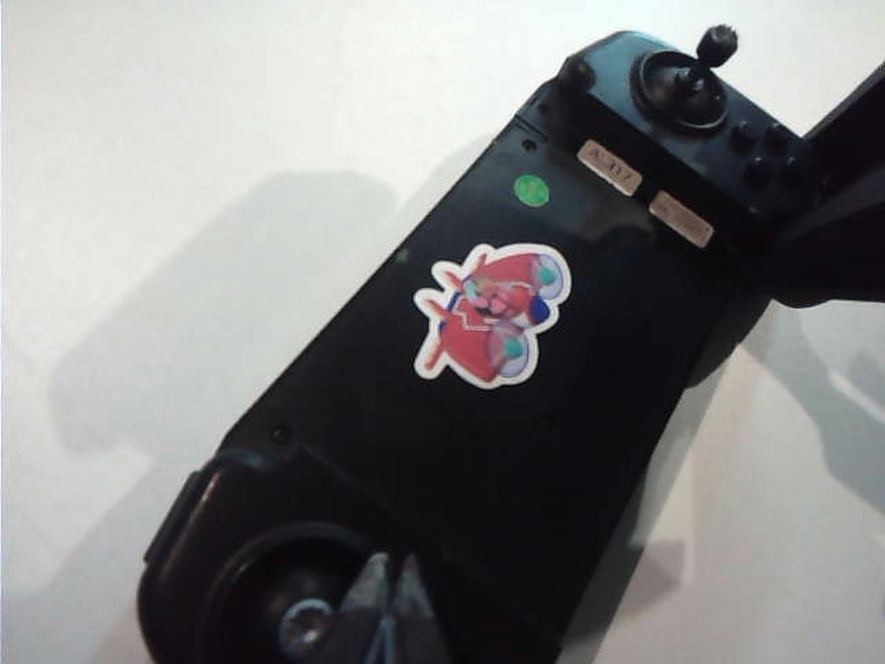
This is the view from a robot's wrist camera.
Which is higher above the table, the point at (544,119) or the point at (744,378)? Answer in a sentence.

The one that's higher is the point at (544,119).

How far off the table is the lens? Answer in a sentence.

The camera is 6.3 in above the table.

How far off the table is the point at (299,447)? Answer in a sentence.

Measured up from the table, the point at (299,447) is at 1.3 in.

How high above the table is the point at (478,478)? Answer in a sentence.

Relative to the table, the height of the point at (478,478) is 1.3 in.

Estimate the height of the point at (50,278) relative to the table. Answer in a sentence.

Relative to the table, the height of the point at (50,278) is 0.0 in.

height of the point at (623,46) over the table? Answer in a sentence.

Measured up from the table, the point at (623,46) is at 1.4 in.

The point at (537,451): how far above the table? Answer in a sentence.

The point at (537,451) is 1.3 in above the table.

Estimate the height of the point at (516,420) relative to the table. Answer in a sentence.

Measured up from the table, the point at (516,420) is at 1.3 in.

